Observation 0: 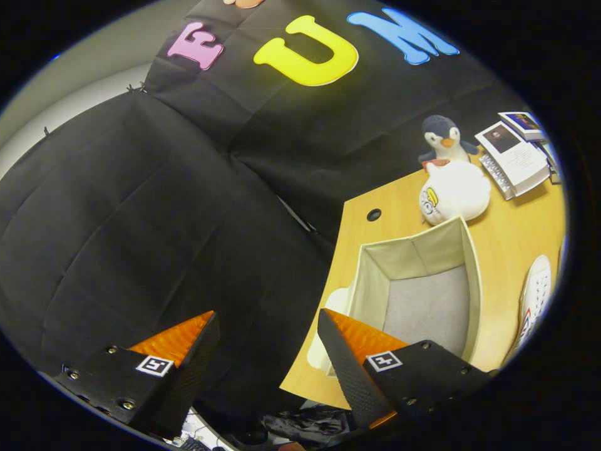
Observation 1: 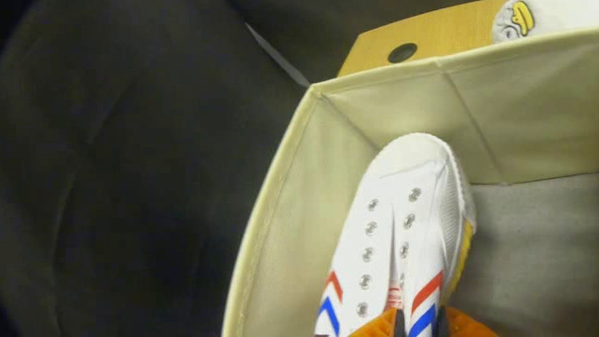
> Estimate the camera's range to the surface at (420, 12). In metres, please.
0.574
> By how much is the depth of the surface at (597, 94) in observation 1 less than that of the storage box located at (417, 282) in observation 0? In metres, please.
0.274
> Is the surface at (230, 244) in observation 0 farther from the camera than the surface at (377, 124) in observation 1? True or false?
True
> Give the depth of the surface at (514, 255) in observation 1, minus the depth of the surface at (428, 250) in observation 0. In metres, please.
-0.110
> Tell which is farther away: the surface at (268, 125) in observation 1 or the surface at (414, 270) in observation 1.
surface at (268, 125) in observation 1
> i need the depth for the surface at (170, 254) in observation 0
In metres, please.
0.560
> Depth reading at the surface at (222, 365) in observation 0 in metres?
0.536
